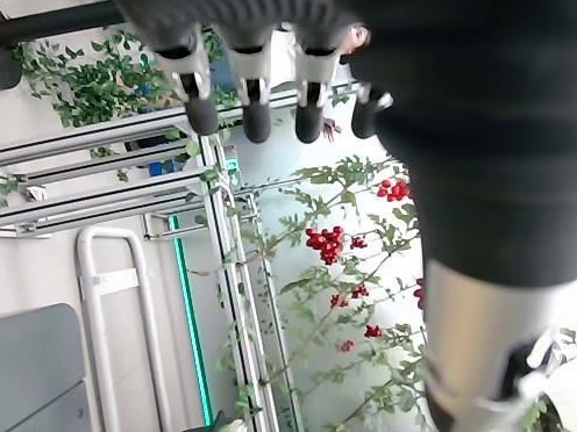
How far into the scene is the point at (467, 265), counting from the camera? roughly 2.5in
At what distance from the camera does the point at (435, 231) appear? roughly 2.6in
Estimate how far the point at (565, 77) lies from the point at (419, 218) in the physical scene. roughly 1.3in
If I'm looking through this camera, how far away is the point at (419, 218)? roughly 2.8in
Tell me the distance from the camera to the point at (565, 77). roughly 1.8in
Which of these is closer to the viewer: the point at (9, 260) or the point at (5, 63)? the point at (9, 260)
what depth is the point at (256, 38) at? roughly 4.8in
